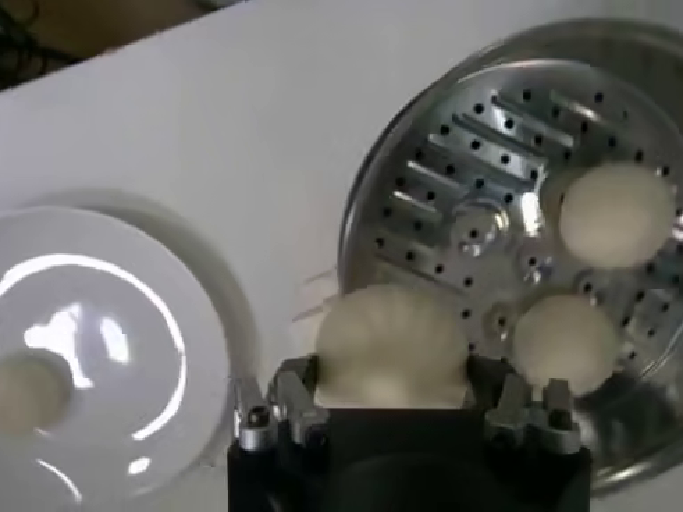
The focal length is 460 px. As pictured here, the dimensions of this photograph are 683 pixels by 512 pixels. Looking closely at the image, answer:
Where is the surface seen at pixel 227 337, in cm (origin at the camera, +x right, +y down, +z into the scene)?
(-12.1, 8.7, 50.1)

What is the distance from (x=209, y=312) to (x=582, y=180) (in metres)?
0.357

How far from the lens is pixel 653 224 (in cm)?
29.3

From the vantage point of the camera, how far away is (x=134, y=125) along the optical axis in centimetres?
46.1

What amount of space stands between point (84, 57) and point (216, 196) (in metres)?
0.881

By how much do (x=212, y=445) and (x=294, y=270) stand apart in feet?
0.725

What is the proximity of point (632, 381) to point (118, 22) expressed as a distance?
4.015 feet

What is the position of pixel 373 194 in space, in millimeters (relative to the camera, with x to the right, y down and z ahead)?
(23, -44, 326)

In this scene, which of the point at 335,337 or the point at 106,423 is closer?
the point at 335,337

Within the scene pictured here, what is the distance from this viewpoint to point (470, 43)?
1.508 feet

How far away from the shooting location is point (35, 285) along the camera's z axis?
1.568 ft

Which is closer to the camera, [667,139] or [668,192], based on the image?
[668,192]

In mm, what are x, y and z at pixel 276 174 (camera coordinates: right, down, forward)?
(-65, -82, 474)

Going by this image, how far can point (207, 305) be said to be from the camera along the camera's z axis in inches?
18.40

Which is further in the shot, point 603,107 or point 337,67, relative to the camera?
point 337,67

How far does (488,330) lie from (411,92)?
255 mm

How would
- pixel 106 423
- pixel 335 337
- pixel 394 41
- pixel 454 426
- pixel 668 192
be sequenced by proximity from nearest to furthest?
pixel 454 426, pixel 335 337, pixel 668 192, pixel 394 41, pixel 106 423

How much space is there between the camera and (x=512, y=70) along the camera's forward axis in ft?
1.022

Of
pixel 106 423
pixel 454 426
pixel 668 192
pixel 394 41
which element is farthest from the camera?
pixel 106 423

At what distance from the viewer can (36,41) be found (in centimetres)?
104.6

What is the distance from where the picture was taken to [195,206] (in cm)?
47.6

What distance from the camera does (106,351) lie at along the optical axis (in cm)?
49.4

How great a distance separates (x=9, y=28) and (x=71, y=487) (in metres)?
0.967
